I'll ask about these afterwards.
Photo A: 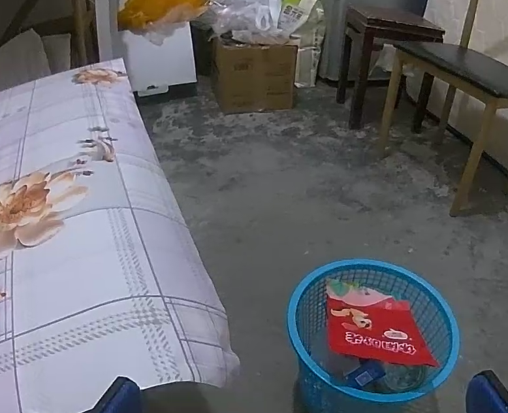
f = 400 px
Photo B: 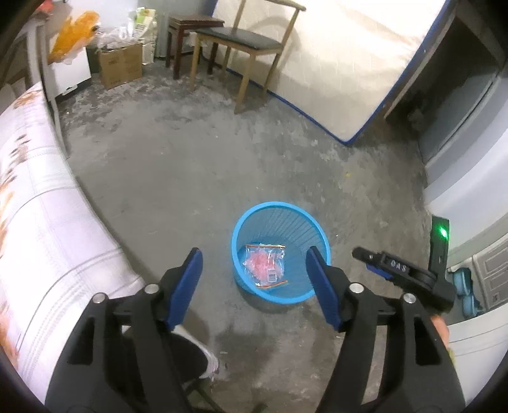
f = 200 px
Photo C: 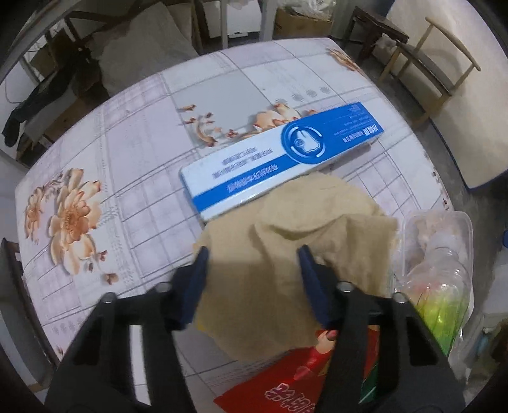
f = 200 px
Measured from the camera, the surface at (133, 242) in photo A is 274 mm away.
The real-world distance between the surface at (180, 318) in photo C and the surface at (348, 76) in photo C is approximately 349 mm.
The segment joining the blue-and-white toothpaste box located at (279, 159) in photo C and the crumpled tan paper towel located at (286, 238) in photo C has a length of 62 mm.
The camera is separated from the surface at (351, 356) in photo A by 447 mm.
